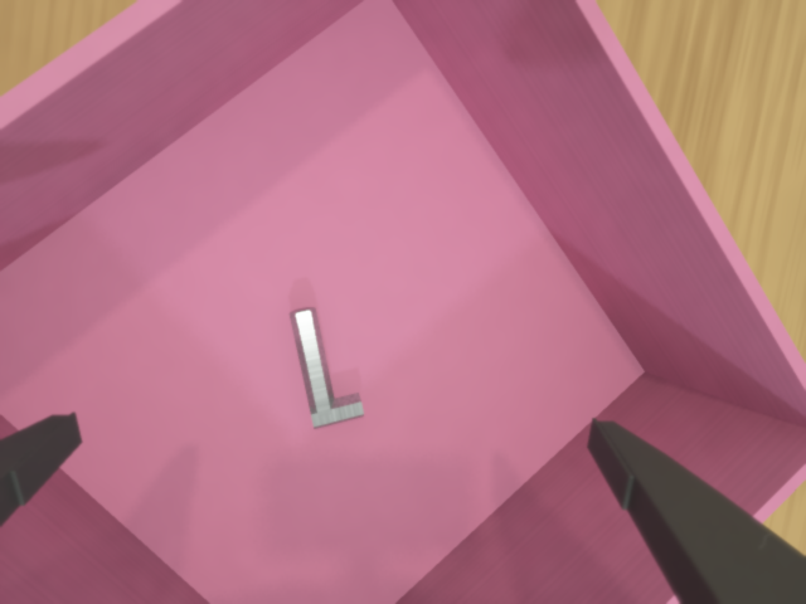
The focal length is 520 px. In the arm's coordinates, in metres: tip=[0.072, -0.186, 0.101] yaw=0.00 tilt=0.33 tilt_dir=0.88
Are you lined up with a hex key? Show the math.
Hex key: at (319, 373)
Spot straight below the gripper: (309, 348)
Offset right in the picture ≈ 0.004 m
Offset up in the picture ≈ -0.009 m
Picture right, in the arm's axes = (cos(yaw), sin(yaw)) = (cos(0.00), sin(0.00)) = (1.000, 0.000)
Picture up, in the arm's axes = (-sin(yaw), cos(yaw)) = (0.000, 1.000)
Move = offset right × picture right + offset up × picture up = 0.004 × (1.000, 0.000) + (-0.009) × (0.000, 1.000) = (0.004, -0.009) m
Goal = tip + move = (0.072, -0.186) + (0.004, -0.009) = (0.076, -0.195) m
Distance to move = √(0.004² + (-0.009)²) = 0.010 m
Lined up (within 0.02 m)? 0.010 < 0.02, so yes
